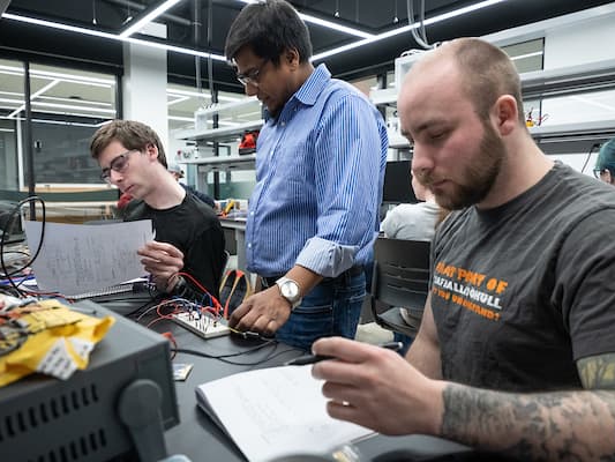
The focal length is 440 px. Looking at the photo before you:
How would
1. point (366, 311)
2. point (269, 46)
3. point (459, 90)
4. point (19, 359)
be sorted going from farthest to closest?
point (366, 311), point (269, 46), point (459, 90), point (19, 359)

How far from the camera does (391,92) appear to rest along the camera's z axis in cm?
304

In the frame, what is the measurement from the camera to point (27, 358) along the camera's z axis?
0.38 m

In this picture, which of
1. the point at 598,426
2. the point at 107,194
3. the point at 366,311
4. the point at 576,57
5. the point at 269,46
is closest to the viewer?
the point at 598,426

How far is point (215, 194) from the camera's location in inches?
258

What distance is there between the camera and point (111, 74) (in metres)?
5.48

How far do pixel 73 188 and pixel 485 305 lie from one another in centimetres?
559

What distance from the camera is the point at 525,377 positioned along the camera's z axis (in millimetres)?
667

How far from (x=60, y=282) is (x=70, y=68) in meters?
5.06

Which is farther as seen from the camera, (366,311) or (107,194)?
(107,194)

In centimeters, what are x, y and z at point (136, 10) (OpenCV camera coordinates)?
(-174, -223, 442)

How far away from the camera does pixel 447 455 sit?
517 millimetres

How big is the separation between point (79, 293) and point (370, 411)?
1036 millimetres

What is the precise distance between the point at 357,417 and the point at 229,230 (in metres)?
4.03

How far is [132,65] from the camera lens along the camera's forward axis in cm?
532

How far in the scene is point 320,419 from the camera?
58 centimetres

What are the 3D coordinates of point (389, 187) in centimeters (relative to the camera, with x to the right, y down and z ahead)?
(64, -34, 343)

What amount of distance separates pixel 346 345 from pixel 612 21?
4.79 metres

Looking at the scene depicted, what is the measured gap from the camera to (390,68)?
568 cm

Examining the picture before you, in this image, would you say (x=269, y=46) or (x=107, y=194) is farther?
(x=107, y=194)

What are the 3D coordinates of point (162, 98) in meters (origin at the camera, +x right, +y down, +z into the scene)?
(-1.87, -1.70, 5.59)

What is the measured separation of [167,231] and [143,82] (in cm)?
456

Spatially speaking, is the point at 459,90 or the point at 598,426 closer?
the point at 598,426
